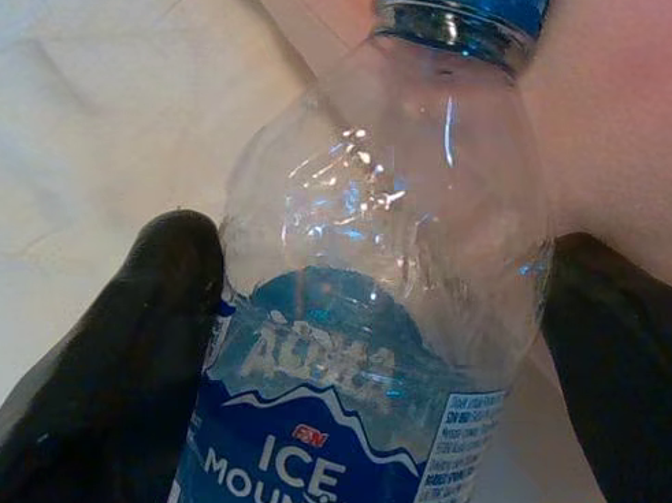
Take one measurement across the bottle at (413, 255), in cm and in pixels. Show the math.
True size ≈ 5.5 cm
Endpoints: (225, 217), (543, 282)
Size in the image = sqrt((543 - 225)^2 + (282 - 217)^2) = 325 px
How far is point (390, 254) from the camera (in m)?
0.084
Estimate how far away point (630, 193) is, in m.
0.083
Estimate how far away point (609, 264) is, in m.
0.078
